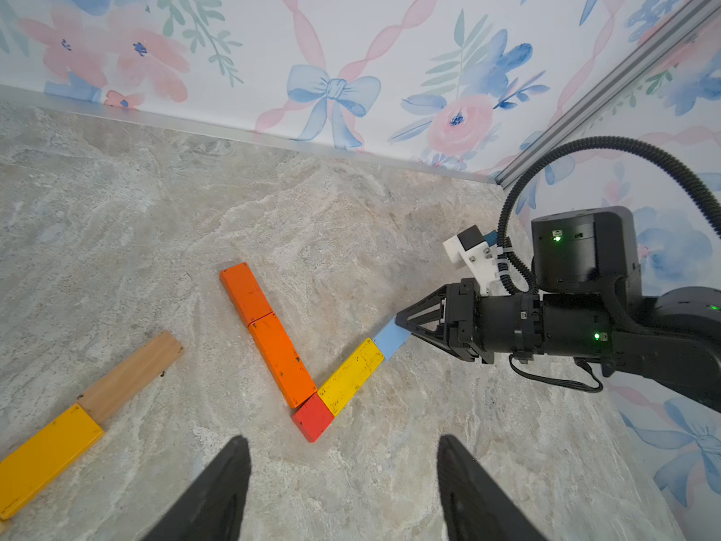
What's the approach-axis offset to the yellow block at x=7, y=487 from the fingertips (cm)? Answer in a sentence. The fingertips would draw even with the yellow block at x=7, y=487 after a forward move of 5.2 centimeters.
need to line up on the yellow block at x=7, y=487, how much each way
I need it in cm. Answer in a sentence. To line the gripper up with the yellow block at x=7, y=487, it should move 21.5 centimeters left and 11.1 centimeters down.
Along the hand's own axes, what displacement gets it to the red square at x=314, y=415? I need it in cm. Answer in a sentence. The gripper should go 3.1 centimeters left, 15.8 centimeters down and 14.2 centimeters forward.
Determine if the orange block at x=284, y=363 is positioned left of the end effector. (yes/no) Yes
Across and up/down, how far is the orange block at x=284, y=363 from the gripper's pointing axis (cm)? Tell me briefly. You'd move 6.1 centimeters left and 12.2 centimeters down.
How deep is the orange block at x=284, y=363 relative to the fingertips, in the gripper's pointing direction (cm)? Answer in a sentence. For the fingertips to be even with the orange block at x=284, y=363, the arm must advance 17.0 centimeters.
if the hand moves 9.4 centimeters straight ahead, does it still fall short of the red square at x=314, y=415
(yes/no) Yes
